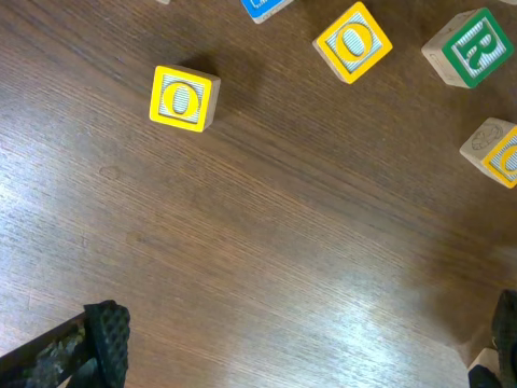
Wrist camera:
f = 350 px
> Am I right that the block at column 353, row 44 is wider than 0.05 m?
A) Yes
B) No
B)
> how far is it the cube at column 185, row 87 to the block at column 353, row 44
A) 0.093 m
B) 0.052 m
A)
